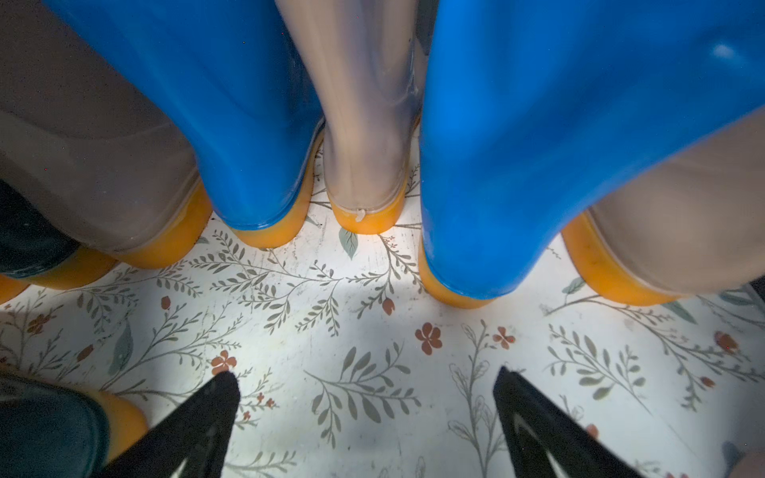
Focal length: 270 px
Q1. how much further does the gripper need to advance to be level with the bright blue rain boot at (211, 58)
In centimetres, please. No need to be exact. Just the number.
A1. 6

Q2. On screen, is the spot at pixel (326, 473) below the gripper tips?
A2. Yes

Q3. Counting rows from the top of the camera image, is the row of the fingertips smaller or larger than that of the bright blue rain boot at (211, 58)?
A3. Larger

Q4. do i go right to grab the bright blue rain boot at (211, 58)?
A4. No

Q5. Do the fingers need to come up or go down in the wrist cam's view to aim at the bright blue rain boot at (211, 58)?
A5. up

